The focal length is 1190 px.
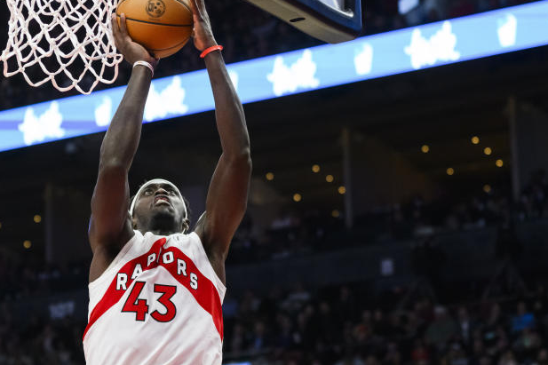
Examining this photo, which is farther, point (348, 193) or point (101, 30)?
point (348, 193)

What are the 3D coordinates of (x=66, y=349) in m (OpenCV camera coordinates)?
(-3.22, 2.59, 18.51)

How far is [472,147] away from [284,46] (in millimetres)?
6891

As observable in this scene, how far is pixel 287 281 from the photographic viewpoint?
19354mm

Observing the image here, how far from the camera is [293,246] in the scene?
19.8 m

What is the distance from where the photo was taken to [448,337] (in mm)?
15017

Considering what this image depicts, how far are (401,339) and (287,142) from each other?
7253 millimetres

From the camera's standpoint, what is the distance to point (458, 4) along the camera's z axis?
1601cm

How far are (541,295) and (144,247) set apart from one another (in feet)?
39.7

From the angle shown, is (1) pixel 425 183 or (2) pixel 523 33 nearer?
(2) pixel 523 33

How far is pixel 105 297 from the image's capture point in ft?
11.8

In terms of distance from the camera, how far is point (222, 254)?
3.78 metres

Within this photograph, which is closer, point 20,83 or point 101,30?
point 101,30

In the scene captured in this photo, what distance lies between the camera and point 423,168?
23936mm

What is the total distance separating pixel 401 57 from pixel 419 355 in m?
4.29

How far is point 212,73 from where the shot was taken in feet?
12.5

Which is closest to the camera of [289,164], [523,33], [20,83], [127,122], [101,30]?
[127,122]

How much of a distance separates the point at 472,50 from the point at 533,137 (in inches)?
181

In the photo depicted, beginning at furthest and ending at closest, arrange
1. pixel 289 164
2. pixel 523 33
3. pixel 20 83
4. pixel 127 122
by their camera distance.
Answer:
pixel 289 164 → pixel 20 83 → pixel 523 33 → pixel 127 122

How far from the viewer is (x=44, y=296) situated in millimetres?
21044

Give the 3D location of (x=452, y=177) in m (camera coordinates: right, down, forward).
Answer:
(3.70, -0.11, 24.63)

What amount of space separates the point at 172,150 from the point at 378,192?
3.93 meters

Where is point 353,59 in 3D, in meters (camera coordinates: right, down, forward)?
(1.15, -1.76, 16.98)
